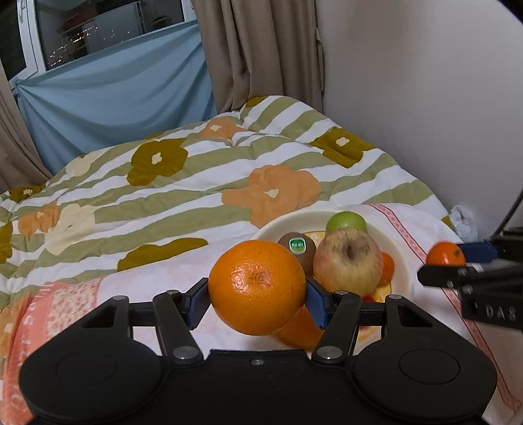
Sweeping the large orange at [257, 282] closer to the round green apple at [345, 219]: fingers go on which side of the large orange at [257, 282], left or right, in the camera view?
Left.

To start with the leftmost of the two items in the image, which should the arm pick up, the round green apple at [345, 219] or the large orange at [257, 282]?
The large orange.

